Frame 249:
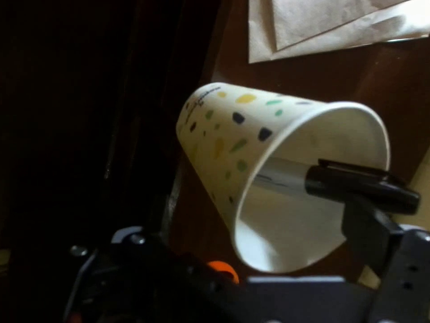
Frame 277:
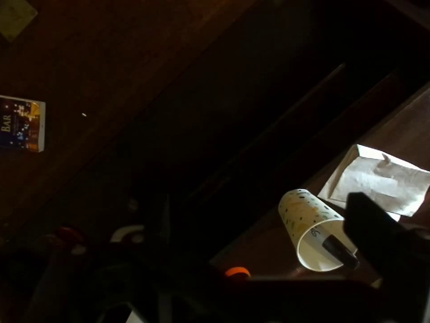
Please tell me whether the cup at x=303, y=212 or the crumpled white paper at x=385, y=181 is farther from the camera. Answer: crumpled white paper
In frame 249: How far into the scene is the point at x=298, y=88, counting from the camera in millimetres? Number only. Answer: 267
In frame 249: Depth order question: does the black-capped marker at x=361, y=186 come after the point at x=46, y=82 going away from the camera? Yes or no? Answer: No
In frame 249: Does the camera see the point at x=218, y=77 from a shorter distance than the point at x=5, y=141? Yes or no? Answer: Yes
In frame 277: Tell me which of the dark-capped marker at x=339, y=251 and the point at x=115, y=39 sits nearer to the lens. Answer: dark-capped marker at x=339, y=251
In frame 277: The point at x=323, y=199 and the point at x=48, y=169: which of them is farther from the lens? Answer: point at x=48, y=169
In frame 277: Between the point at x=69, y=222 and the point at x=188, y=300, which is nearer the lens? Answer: point at x=188, y=300
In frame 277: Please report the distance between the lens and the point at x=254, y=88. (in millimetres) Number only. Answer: 719
